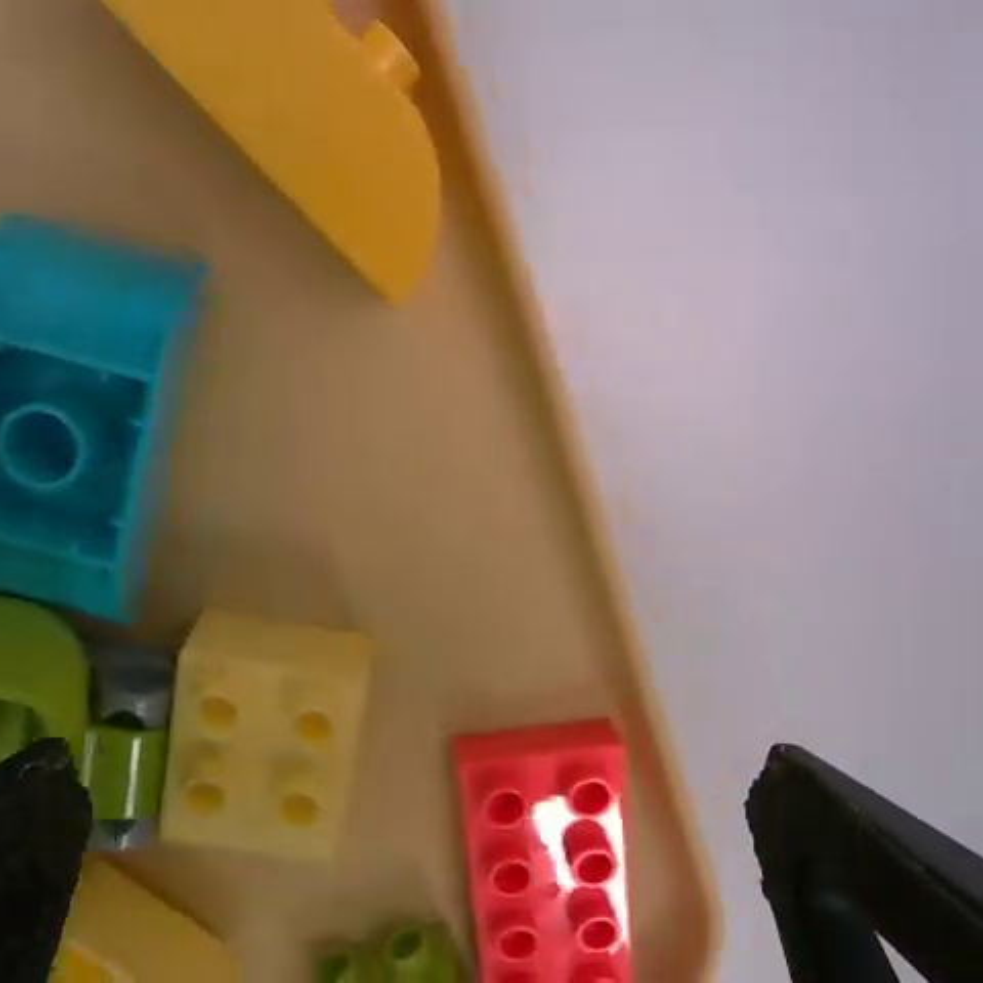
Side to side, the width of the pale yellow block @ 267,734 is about three centimetres.
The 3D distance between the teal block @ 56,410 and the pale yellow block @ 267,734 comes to six centimetres.
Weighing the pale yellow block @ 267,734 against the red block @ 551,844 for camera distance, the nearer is the pale yellow block.
